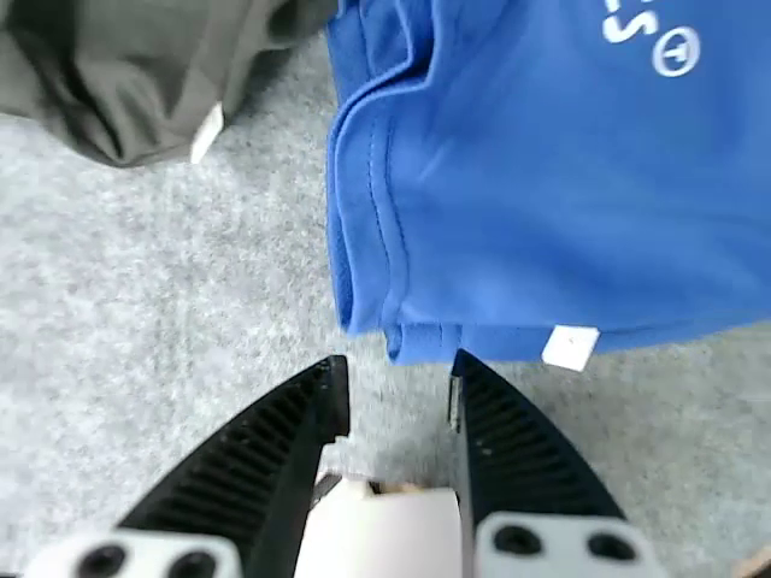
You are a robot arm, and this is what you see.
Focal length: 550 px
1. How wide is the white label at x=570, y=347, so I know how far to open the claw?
1.8 cm
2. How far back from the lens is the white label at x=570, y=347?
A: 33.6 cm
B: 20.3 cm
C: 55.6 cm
B
